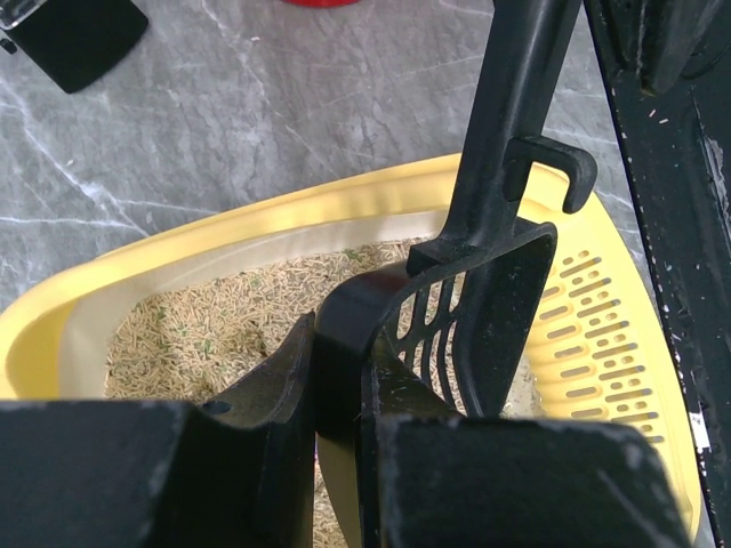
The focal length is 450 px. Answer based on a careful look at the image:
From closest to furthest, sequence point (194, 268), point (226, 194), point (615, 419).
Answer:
point (615, 419) → point (194, 268) → point (226, 194)

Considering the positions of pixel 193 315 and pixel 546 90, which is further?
pixel 193 315

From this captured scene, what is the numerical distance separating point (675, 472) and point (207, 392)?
0.299 metres

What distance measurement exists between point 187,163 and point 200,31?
118 mm

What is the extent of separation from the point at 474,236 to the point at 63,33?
14.59 inches

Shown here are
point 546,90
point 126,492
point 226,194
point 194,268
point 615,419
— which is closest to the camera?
point 126,492

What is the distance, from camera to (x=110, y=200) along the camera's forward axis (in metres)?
0.363

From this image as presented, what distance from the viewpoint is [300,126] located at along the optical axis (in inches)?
14.44

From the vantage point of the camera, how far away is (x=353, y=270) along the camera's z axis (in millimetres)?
347

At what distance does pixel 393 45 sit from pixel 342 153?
104 mm

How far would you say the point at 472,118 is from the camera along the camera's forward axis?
11.1cm

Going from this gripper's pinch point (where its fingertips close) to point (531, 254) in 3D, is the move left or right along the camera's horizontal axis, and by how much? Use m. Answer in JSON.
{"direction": "right", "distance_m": 0.067}

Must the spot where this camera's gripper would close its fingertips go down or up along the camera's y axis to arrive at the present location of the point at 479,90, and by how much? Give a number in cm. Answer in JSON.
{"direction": "up", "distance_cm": 6.3}

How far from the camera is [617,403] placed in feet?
0.828

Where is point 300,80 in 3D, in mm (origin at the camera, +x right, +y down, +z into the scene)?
(-52, -164, 371)

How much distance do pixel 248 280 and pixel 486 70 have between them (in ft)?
0.888

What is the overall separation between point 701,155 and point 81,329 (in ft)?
1.664

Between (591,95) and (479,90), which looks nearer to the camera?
(479,90)

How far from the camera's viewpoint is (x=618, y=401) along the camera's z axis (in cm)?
25.2

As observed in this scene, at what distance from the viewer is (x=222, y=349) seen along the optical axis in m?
0.338

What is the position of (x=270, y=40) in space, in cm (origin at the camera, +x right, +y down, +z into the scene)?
(-7.9, -20.0, 37.6)

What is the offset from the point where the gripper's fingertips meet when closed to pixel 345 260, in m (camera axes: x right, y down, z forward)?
(-0.008, -0.030, 0.199)

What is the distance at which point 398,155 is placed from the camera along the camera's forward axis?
1.190 feet

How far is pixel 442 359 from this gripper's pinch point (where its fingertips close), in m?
0.051

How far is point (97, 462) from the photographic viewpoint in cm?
3.1

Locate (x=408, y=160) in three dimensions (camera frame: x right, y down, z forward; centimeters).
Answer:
(3.6, -9.4, 36.2)

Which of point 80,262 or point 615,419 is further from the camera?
point 80,262
